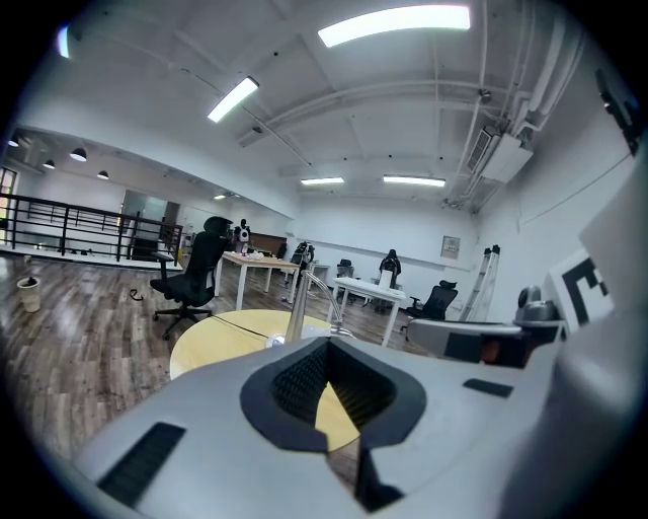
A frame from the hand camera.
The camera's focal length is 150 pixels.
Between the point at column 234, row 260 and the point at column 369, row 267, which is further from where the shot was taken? the point at column 369, row 267
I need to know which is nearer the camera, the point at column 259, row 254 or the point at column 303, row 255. the point at column 259, row 254
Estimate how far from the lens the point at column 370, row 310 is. 3.44 m
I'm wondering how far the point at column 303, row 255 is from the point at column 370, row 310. 2.16 m
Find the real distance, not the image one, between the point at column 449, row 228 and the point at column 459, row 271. 1.13 m
